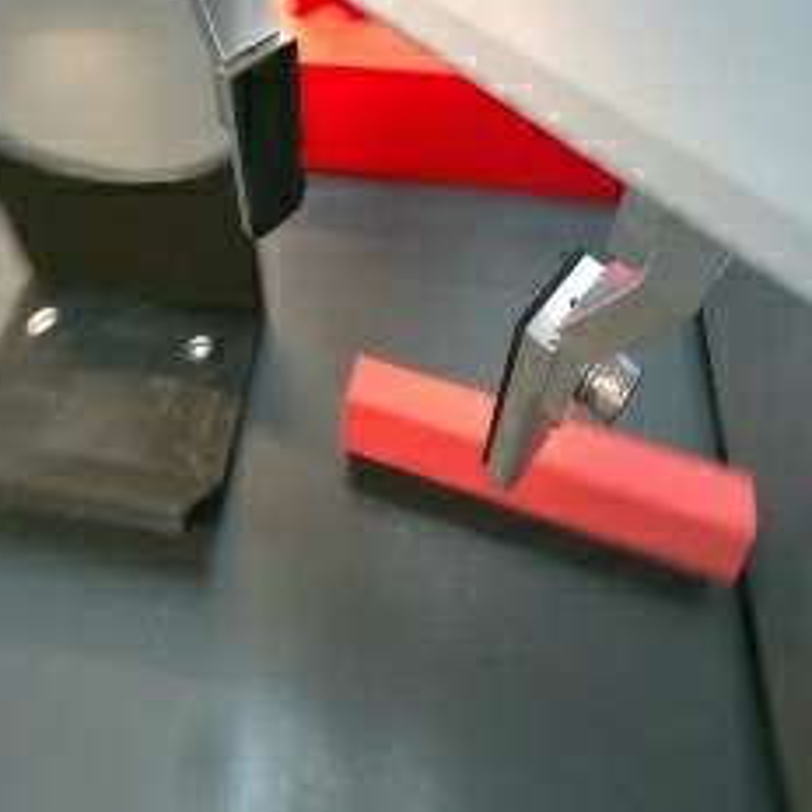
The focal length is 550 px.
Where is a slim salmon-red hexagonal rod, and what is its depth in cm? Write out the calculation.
Position in the image: (684, 512)
Edges: (347, 398), (752, 533)
Apparent size = sqrt((752 - 347)^2 + (533 - 398)^2) = 427 px
Physical size: about 14.8 cm
Distance from the camera = focal length * physical size / apparent size = 550 * 14.8 / 427 = 19.1 cm
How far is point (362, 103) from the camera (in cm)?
28.1
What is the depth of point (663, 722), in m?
0.190
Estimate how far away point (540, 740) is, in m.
0.187
